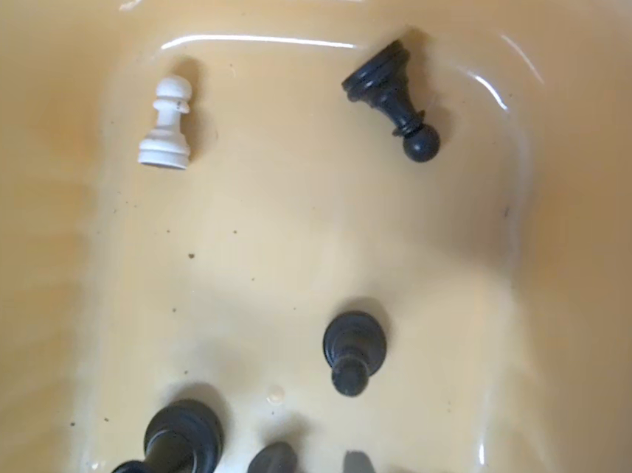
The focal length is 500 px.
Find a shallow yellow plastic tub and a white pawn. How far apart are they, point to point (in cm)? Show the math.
Shallow yellow plastic tub: pixel (86, 285), depth ≈ 16.9 cm
White pawn: pixel (164, 150), depth ≈ 15.5 cm
Difference in the image plane ≈ 5.1 cm
Depth difference = 16.9 - 15.5 = 1.4 cm
Distance = √(difference in the image plane² + depth difference²) = √(5.1² + 1.4²) = 5.3 cm
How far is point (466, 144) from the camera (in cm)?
15.5
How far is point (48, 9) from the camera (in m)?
0.13
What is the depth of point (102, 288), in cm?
17.0
